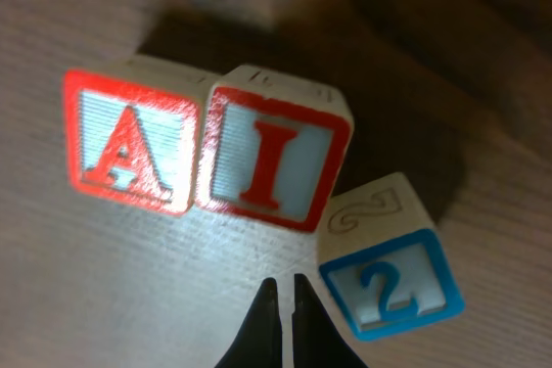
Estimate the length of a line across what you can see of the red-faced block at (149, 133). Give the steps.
Real size ~ 2.9 cm
Edges: (65, 116), (198, 143)
Size in the image = sqrt((198 - 65)**2 + (143 - 116)**2) = 136 px
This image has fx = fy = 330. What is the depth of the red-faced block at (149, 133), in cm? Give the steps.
Depth = focal length * real size / size in the image = 330 * 2.9 / 136 = 7.0 cm
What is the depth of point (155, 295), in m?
0.134
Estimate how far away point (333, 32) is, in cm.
8.6
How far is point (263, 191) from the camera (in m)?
0.073
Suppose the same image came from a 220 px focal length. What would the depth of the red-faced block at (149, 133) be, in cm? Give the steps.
Depth = focal length * real size / size in the image = 220 * 2.9 / 136 = 4.7 cm
